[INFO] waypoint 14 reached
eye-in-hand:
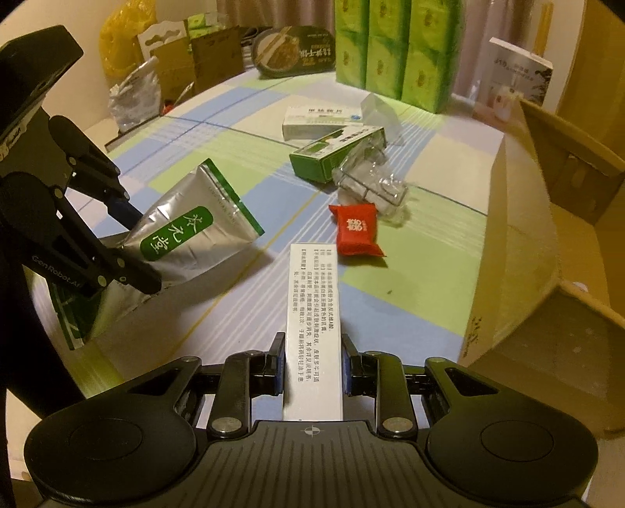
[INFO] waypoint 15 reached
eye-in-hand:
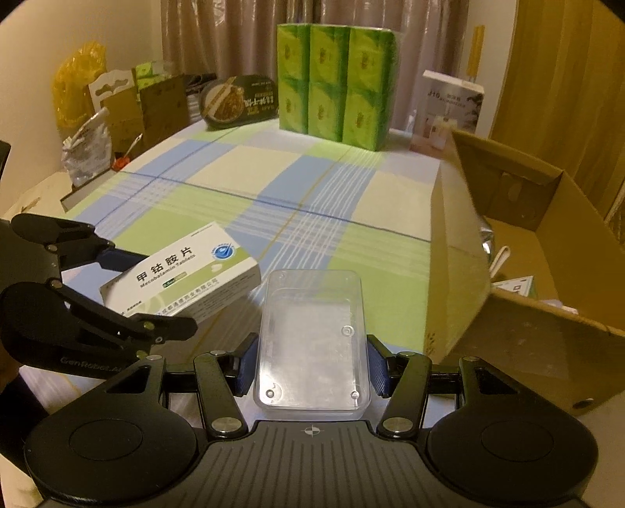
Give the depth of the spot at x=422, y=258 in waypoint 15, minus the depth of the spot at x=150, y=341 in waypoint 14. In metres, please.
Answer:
0.135 m
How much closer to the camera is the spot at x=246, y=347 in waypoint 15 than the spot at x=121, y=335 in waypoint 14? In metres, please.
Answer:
0.094 m
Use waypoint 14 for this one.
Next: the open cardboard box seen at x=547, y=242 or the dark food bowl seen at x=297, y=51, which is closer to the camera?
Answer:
the open cardboard box
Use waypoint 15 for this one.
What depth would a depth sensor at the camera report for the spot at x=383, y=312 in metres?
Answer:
around 0.281 m
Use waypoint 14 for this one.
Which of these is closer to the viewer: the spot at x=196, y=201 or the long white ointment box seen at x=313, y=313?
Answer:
the long white ointment box seen at x=313, y=313
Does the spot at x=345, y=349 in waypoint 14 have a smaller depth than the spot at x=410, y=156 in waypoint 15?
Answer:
yes
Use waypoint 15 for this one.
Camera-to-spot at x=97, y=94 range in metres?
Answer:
around 0.942 m
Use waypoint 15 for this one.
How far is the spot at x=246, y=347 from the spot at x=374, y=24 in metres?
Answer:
around 1.543 m
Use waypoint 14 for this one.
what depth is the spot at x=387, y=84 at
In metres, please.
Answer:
around 0.470 m
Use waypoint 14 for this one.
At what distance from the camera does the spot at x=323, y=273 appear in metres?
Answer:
around 0.144 m
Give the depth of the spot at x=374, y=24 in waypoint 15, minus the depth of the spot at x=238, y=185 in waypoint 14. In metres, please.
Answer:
0.691 m
